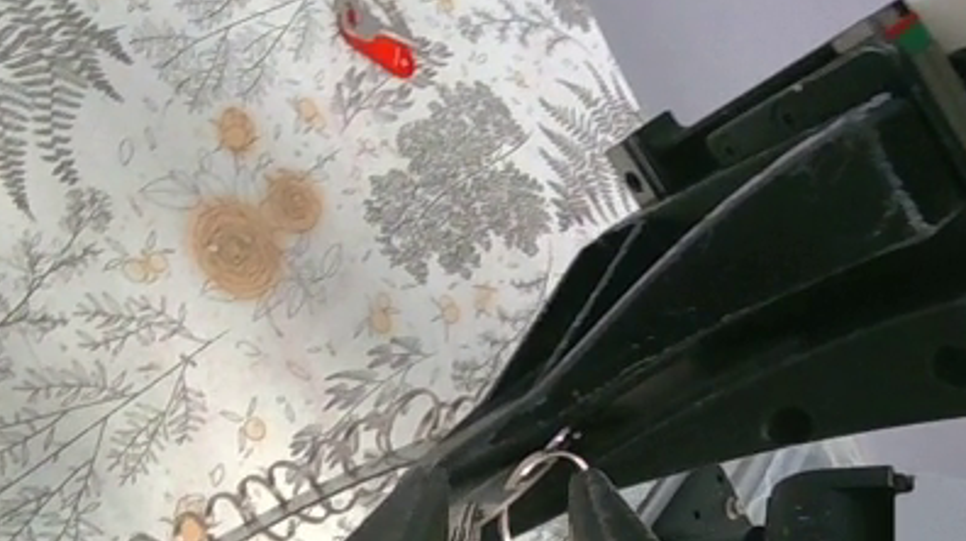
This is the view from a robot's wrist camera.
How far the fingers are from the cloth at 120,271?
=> approximately 261 millimetres
